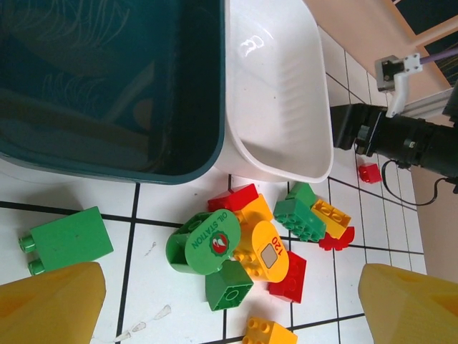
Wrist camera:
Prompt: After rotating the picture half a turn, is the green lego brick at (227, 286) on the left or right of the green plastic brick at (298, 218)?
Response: right

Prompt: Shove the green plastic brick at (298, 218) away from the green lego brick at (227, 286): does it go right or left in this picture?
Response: right

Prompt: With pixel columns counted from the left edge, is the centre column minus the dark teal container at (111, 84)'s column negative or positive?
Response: positive

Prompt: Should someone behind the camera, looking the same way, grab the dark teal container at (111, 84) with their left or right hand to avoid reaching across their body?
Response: left

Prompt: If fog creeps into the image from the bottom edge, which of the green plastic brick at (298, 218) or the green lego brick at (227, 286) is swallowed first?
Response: the green lego brick

